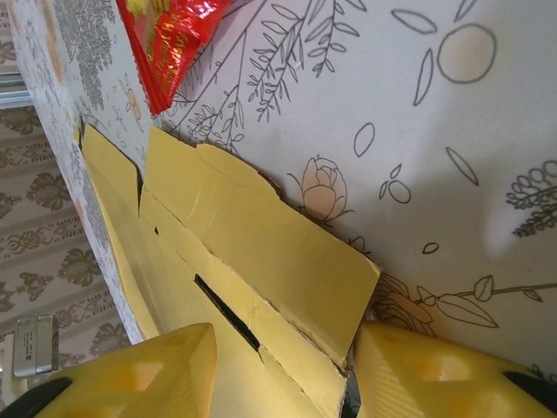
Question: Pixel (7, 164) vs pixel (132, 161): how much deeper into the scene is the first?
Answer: The gap is 34 centimeters.

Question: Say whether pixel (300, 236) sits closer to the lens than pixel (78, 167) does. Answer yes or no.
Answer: Yes

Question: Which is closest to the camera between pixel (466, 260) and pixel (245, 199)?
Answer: Pixel (466, 260) sits closer.

